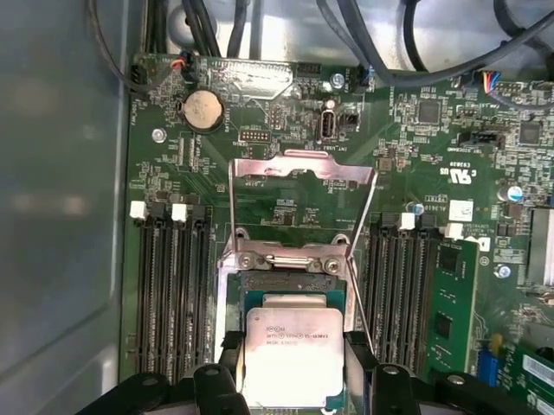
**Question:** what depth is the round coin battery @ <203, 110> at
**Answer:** 18 cm

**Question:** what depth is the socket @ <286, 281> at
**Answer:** 16 cm

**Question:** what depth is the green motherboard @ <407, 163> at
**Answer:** 19 cm

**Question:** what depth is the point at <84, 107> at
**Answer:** 14 cm

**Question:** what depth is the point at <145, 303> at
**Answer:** 19 cm

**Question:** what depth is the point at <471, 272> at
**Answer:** 16 cm

